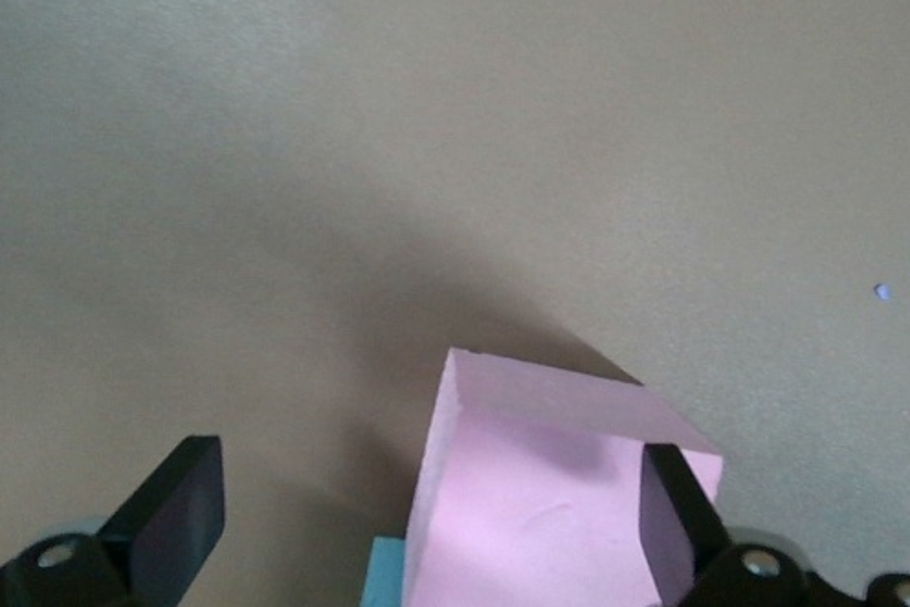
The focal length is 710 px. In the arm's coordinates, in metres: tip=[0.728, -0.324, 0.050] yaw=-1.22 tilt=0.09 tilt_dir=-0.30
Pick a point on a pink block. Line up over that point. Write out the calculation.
Pink block: pixel (521, 532)
Going straight down, the gripper lands at: (432, 480)
Gap right in the picture ≈ 0.020 m
Gap up in the picture ≈ -0.009 m
Picture right, in the arm's axes = (cos(yaw), sin(yaw)) = (cos(-1.22), sin(-1.22)) = (0.344, -0.939)
Picture up, in the arm's axes = (-sin(yaw), cos(yaw)) = (0.939, 0.344)
Move = gap right × picture right + gap up × picture up = 0.020 × (0.344, -0.939) + (-0.009) × (0.939, 0.344) = (-0.002, -0.022) m
Goal = tip + move = (0.728, -0.324) + (-0.002, -0.022) = (0.726, -0.346) m
Length of the move = √((-0.002)² + (-0.022)²) = 0.022 m
Lined up to begin with (within 0.02 m)? 0.022 ≥ 0.02, so no
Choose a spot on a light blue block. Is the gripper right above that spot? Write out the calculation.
Light blue block: pixel (388, 556)
Going straight down, the gripper lands at: (432, 480)
Gap right in the picture ≈ -0.014 m
Gap up in the picture ≈ -0.039 m
Picture right, in the arm's axes = (cos(yaw), sin(yaw)) = (cos(-1.22), sin(-1.22)) = (0.344, -0.939)
Picture up, in the arm's axes = (-sin(yaw), cos(yaw)) = (0.939, 0.344)
Move = gap right × picture right + gap up × picture up = -0.014 × (0.344, -0.939) + (-0.039) × (0.939, 0.344) = (-0.041, 0.000) m
Goal = tip + move = (0.728, -0.324) + (-0.041, 0.000) = (0.687, -0.324) m
Length of the move = √((-0.041)² + 0.000²) = 0.041 m
Lined up (within 0.02 m)? 0.041 ≥ 0.02, so no
